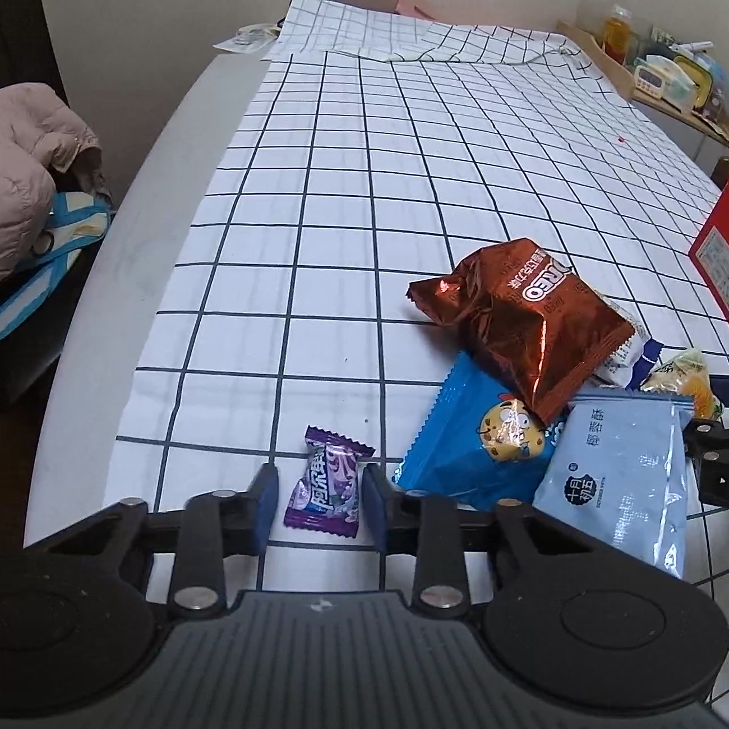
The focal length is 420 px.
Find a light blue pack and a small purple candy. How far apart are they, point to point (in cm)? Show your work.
Light blue pack: pixel (622, 476), depth ≈ 11.1 cm
Small purple candy: pixel (327, 485), depth ≈ 15.7 cm
Gap across the image ≈ 9.8 cm
Depth gap = 15.7 − 11.1 = 4.6 cm
Distance = √(gap across the image² + depth gap²) = √(9.8² + 4.6²) = 10.8 cm
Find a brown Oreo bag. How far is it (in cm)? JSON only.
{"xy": [532, 314], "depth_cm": 15.4}
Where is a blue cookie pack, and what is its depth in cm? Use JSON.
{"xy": [470, 449], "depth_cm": 14.5}
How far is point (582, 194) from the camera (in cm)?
30.4
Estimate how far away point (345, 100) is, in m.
0.39
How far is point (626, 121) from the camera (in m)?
0.46
